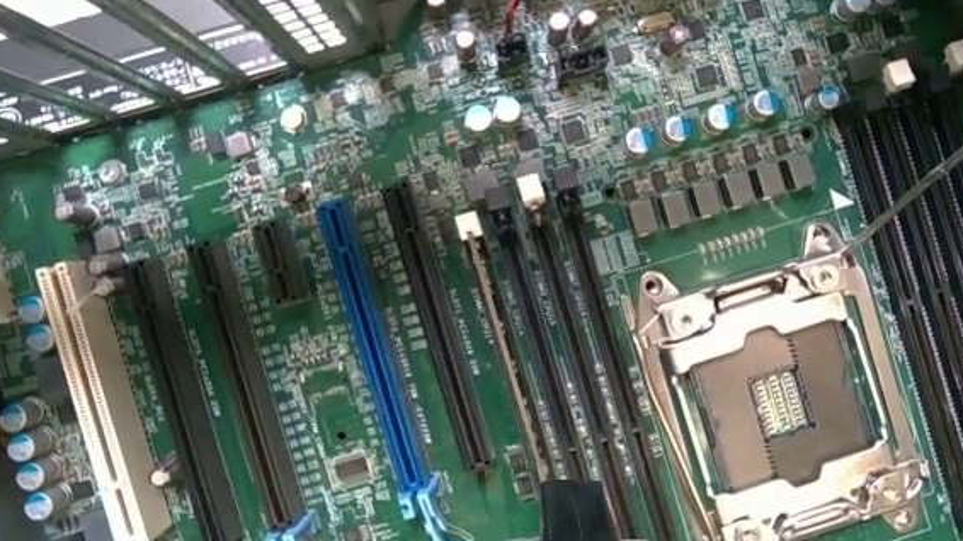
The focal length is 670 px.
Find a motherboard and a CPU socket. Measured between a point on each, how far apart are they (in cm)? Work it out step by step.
Motherboard: pixel (312, 318), depth ≈ 20.9 cm
CPU socket: pixel (773, 381), depth ≈ 21.2 cm
Difference across the image ≈ 14.7 cm
Depth difference = 21.2 - 20.9 = 0.3 cm
Distance = sqrt(difference across the image^2 + depth difference^2) = sqrt(14.7^2 + 0.3^2) = 14.7 cm
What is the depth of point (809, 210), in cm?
21.4
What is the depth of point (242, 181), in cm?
21.0
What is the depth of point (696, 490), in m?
0.21
